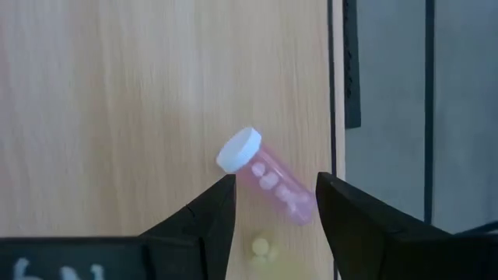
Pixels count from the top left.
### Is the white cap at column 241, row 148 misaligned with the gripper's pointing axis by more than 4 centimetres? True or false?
False.

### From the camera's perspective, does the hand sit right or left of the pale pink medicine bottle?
Left.

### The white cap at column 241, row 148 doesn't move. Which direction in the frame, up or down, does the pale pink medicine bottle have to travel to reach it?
Up.

